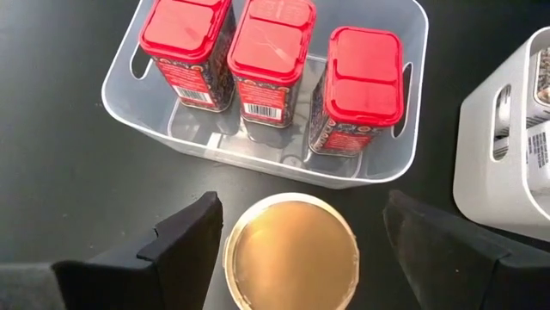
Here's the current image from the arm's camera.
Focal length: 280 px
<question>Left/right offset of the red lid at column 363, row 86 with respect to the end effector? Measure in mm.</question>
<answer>42 mm right.</answer>
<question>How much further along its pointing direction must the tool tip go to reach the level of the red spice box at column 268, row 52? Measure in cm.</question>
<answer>~9.0 cm.</answer>
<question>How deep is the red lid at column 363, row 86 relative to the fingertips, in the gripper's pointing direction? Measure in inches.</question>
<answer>~3.1 in.</answer>
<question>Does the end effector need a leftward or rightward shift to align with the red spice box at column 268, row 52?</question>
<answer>Left.</answer>
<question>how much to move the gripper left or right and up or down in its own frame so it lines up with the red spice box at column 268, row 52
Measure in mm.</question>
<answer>16 mm left; 58 mm up.</answer>
